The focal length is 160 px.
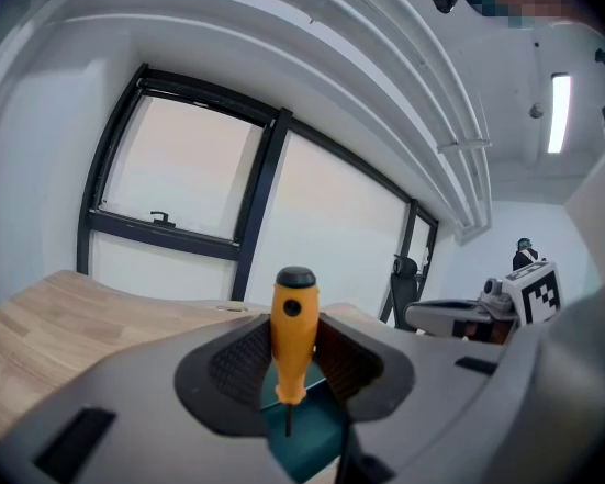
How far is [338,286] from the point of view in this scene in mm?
1290

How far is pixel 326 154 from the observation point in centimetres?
104.7

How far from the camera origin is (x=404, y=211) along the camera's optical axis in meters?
1.651

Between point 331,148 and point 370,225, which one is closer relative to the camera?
point 331,148

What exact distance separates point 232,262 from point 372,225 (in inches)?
45.53

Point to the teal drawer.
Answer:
[309, 442]

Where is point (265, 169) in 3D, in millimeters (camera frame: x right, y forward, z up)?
(-185, 779, 368)

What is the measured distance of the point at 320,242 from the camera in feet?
3.696

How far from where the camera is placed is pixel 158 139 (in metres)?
0.538

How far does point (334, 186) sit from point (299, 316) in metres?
1.142

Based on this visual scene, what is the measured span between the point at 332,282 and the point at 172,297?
3.433 feet

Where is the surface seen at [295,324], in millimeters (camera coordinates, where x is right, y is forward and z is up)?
(-3, 82, -43)

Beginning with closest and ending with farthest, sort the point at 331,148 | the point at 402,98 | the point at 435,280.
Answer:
the point at 402,98 → the point at 331,148 → the point at 435,280

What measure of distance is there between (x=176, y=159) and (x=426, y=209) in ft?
7.960

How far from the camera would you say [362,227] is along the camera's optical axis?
52.29 inches

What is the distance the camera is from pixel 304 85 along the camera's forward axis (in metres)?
0.571

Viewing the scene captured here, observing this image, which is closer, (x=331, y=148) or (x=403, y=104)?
(x=403, y=104)

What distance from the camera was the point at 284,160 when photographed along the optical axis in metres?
0.909
